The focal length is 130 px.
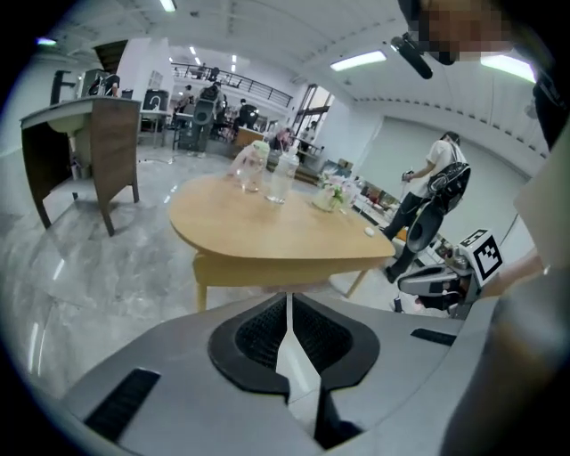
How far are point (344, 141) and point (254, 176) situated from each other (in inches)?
159.19

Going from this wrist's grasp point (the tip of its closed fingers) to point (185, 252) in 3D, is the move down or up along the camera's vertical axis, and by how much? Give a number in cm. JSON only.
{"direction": "down", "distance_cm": 9.0}

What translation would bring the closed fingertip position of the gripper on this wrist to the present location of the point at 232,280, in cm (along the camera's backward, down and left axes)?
(-16.6, 6.7, 13.4)

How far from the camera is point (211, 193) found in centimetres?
38.0

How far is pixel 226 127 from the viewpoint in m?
3.029

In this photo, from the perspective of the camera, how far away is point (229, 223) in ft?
0.984

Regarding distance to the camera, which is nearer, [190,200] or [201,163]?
[190,200]

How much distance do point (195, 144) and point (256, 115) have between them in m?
1.833

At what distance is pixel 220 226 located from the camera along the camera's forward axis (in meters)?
0.280

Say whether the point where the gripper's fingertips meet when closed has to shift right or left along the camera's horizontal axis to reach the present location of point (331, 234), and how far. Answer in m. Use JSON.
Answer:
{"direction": "right", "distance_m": 0.139}

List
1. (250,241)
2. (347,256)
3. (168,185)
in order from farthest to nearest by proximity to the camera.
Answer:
(168,185) > (347,256) > (250,241)

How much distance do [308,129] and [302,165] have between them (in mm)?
1230

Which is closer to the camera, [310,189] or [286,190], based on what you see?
[286,190]

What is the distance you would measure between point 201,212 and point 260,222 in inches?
5.89

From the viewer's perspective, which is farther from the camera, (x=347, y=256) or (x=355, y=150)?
(x=355, y=150)

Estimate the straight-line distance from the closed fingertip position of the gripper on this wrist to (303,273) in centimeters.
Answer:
24.3

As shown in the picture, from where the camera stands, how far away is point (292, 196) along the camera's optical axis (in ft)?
2.067

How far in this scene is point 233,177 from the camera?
560 mm

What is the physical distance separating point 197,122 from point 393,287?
11.421 feet

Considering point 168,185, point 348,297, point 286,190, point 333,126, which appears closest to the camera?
point 286,190

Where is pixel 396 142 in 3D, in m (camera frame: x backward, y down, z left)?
(-2.292, -1.938, -2.465)

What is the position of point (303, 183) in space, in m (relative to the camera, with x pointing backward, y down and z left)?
(-3.162, -1.036, -0.354)

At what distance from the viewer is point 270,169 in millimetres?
2997

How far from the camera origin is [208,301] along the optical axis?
1.673 ft

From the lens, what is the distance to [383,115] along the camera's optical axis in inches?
92.32

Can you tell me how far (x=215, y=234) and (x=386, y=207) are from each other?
3.107 meters

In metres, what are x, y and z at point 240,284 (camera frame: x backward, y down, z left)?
(-0.294, 0.136, 0.114)
